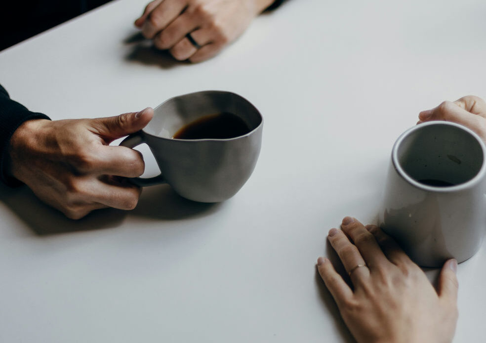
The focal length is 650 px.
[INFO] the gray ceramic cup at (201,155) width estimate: 12.5 centimeters.
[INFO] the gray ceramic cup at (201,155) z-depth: 55.6 centimeters.
